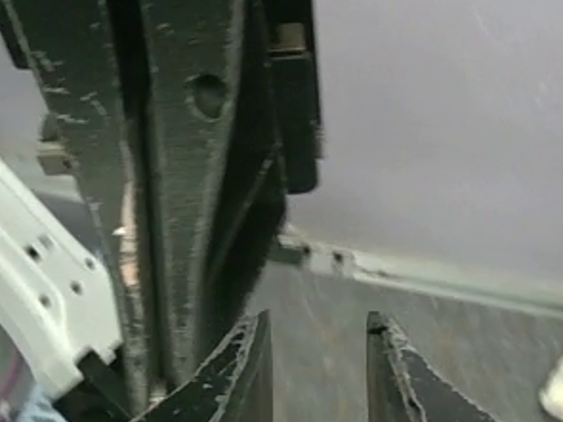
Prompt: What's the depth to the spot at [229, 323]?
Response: about 199 millimeters

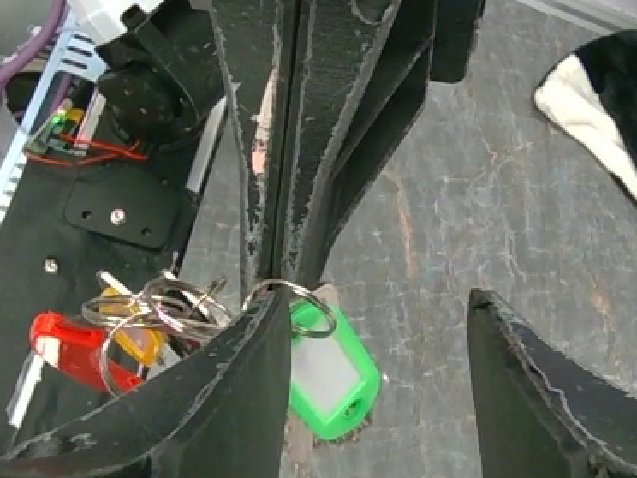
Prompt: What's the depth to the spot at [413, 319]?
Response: about 553 millimeters

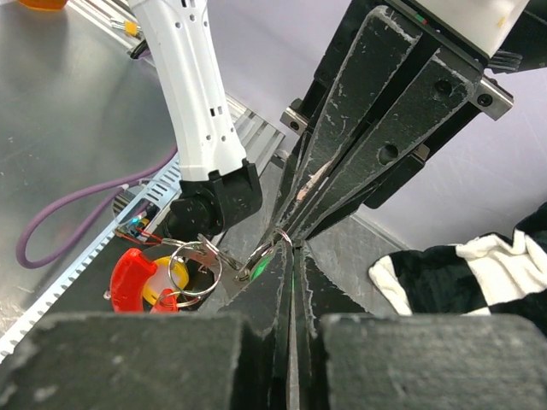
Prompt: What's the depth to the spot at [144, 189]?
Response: about 526 millimeters

